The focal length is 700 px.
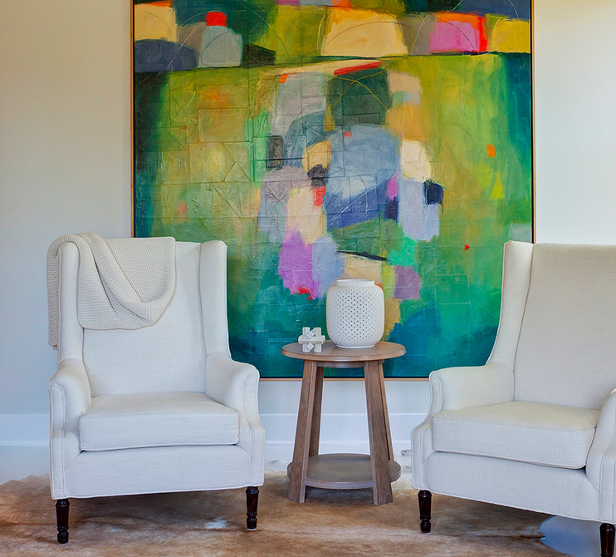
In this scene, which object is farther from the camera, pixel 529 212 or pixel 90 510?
pixel 529 212

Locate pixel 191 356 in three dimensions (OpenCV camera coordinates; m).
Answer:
(-0.49, 0.33, 2.97)

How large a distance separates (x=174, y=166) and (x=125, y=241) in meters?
0.62

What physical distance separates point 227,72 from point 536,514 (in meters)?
2.45

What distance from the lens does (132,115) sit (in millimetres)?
3525

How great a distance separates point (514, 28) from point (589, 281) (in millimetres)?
1452

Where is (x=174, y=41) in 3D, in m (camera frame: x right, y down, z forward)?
(-0.67, -1.18, 3.50)

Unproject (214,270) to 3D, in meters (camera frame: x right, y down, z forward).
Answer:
(-0.40, -0.03, 2.99)

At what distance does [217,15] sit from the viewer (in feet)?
11.4

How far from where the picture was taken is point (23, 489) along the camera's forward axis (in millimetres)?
2964

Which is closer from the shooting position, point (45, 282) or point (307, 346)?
point (307, 346)

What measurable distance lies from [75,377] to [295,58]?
6.15 feet

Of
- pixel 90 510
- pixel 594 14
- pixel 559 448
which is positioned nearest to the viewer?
pixel 559 448

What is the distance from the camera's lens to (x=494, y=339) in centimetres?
351

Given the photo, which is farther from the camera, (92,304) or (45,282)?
(45,282)

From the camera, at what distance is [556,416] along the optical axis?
2349mm

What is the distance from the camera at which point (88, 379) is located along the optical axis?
9.11 ft

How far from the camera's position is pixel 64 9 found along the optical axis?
3.56m

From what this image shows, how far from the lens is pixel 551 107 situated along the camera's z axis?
137 inches

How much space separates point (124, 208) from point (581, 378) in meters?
2.31

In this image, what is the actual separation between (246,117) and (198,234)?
2.07 ft

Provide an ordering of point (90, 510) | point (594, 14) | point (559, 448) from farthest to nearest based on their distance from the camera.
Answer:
point (594, 14) > point (90, 510) > point (559, 448)

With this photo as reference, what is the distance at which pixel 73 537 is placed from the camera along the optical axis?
246cm
